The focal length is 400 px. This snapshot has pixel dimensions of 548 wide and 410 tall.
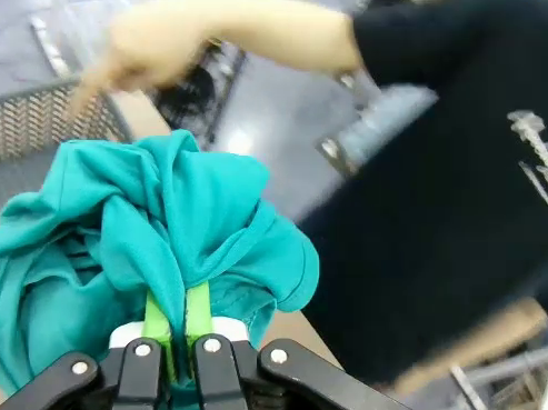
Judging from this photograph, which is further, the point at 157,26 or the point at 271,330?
the point at 271,330

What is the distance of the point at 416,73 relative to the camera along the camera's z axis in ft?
1.485

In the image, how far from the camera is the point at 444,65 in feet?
1.417

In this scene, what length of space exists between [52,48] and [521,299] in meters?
2.066

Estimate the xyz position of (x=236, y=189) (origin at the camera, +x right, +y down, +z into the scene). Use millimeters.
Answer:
(-14, -6, 150)

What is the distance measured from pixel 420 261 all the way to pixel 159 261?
434 mm

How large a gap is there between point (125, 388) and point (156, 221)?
0.213ft

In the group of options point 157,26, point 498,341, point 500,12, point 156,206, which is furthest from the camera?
point 498,341

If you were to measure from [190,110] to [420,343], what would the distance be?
1.650 m

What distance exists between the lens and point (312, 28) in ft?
1.385

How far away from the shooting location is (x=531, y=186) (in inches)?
14.76

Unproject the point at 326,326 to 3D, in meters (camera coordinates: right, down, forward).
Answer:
(0.086, 0.198, 0.638)

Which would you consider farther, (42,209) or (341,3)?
(341,3)

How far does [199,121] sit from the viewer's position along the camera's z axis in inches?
74.87

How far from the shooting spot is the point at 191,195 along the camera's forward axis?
13.9 centimetres

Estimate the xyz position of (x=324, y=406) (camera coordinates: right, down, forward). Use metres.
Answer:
(0.012, 0.047, 0.085)

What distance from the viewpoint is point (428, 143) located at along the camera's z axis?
0.464 metres

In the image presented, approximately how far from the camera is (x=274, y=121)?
2.206 m

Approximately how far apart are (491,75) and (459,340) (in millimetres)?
348

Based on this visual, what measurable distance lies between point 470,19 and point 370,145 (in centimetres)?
171.0

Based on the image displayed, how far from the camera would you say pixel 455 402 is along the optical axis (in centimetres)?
169.3

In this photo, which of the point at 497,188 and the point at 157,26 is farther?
the point at 497,188

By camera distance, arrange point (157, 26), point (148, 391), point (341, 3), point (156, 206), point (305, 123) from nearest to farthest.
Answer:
1. point (148, 391)
2. point (156, 206)
3. point (157, 26)
4. point (305, 123)
5. point (341, 3)
